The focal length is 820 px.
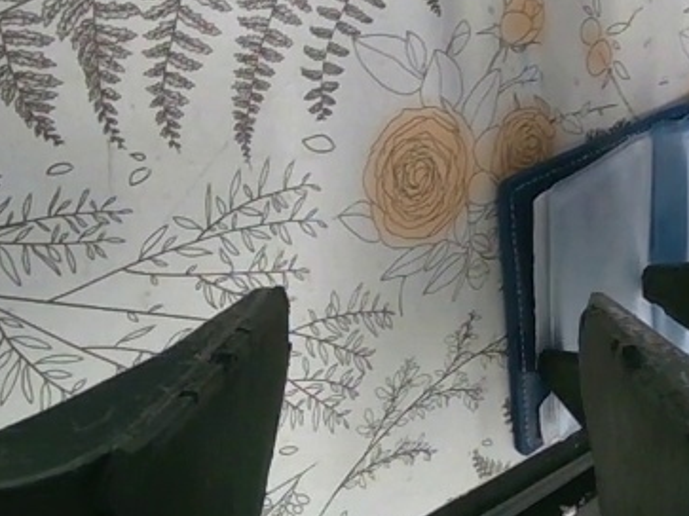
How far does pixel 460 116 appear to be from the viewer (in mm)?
231

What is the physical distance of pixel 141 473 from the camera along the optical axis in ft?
0.265

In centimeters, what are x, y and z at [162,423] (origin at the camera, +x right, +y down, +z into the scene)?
(-1.8, 1.7, 8.9)

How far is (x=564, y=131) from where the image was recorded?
0.258 metres

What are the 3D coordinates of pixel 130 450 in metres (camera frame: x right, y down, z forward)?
(-0.020, 0.018, 0.080)

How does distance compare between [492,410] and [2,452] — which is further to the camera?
[492,410]

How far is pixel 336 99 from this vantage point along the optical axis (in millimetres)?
207

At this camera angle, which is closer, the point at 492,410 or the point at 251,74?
the point at 251,74

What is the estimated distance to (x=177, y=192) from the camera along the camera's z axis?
0.626 feet

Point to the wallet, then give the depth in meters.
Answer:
(638,215), 0.280 meters

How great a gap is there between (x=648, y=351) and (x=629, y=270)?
0.626 feet

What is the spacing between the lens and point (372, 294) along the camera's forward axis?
23.1cm

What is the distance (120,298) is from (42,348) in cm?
1.9

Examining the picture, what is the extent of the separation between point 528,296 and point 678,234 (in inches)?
2.90

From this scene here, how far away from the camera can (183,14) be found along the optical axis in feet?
0.590

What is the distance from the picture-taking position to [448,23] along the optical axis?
22.0 centimetres

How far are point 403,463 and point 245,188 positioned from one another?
0.107m

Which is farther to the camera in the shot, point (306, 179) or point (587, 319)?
point (306, 179)
